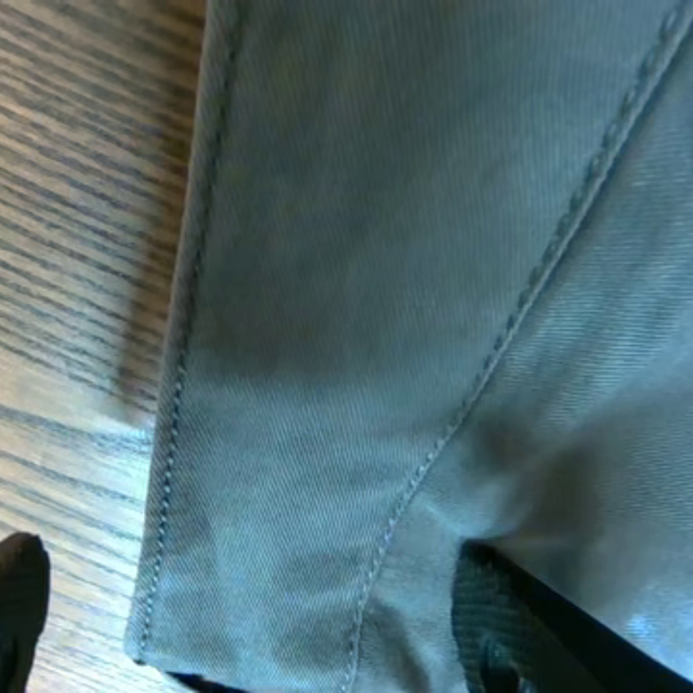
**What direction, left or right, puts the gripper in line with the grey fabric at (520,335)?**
right

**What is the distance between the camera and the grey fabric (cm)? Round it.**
9

